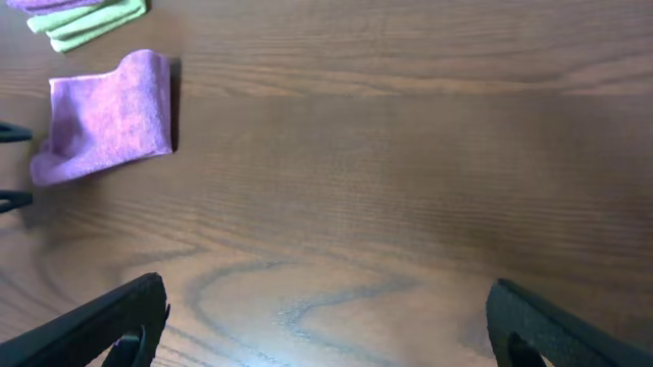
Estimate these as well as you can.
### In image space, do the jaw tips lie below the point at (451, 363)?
No.

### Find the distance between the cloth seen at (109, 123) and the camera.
15 inches.

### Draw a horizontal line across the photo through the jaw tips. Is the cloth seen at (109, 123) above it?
Yes.

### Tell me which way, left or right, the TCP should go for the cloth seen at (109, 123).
Left.

